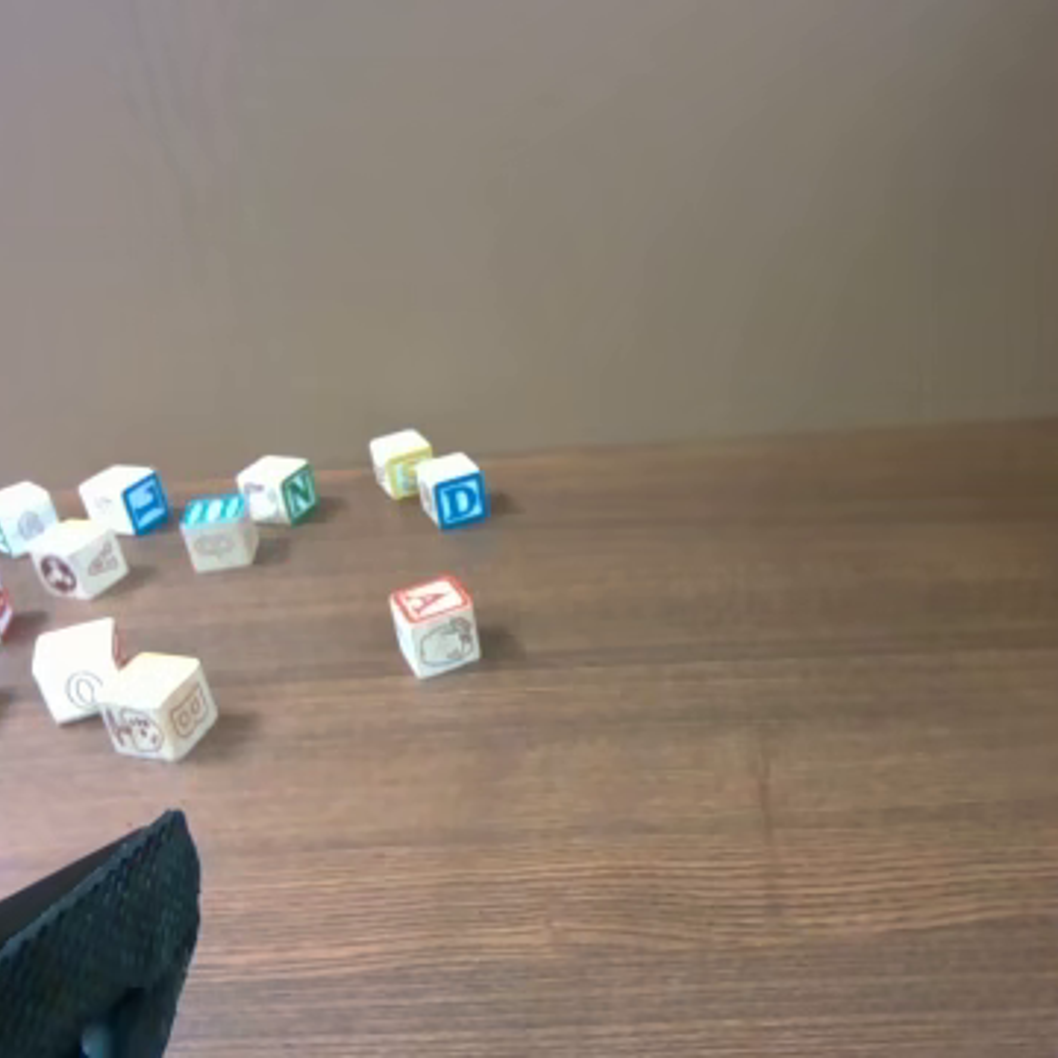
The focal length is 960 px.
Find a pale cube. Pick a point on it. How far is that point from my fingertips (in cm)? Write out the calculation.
Where the fingertips would meet: pixel (656, 876), depth ≈ 9.5 cm
Pale cube: pixel (160, 706), depth ≈ 37.4 cm
Ahead = object depth - fingertip depth = 37.4 - 9.5 = 27.9 cm
Right of the fingertips ≈ -19.6 cm
Down from the fingertips ≈ 3.6 cm
Straight-line distance = sqrt(ahead^2 + right^2 + down^2) = sqrt(27.9^2 + (-19.6)^2 + 3.6^2) = 34.3 cm
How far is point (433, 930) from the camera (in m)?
0.308
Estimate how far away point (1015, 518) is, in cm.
52.7
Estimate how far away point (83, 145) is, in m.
0.530
